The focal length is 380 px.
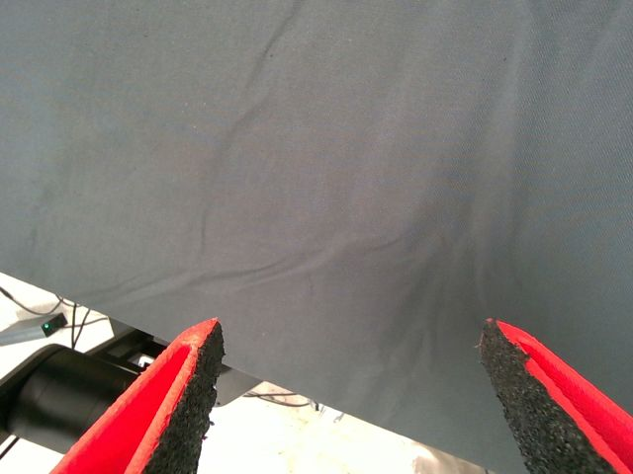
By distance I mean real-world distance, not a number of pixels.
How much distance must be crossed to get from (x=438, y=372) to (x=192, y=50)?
0.826ft

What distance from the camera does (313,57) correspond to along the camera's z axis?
0.679ft

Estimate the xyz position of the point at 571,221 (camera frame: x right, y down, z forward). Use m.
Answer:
(0.143, -0.013, 0.214)

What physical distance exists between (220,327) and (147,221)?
182mm

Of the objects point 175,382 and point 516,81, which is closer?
point 175,382

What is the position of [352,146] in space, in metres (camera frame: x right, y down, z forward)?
(0.019, -0.056, 0.219)

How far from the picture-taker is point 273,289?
254mm

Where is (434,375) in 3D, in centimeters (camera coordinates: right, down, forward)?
(7.8, 8.9, 25.6)

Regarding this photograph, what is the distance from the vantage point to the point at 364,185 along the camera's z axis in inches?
8.84

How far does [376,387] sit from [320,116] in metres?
0.184

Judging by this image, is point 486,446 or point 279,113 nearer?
point 279,113

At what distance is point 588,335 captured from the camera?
0.232m

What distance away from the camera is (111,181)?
245 millimetres

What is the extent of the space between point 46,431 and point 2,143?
16.29 inches

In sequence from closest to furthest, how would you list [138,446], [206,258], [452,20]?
[138,446]
[452,20]
[206,258]

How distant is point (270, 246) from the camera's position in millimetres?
245

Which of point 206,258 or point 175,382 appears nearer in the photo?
point 175,382

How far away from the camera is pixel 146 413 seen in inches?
2.72

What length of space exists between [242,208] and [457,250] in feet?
0.439

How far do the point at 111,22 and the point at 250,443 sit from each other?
1.666 metres

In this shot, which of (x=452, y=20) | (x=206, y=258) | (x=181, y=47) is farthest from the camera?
(x=206, y=258)

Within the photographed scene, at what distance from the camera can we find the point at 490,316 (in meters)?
0.238

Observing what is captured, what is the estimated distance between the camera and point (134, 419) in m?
0.067
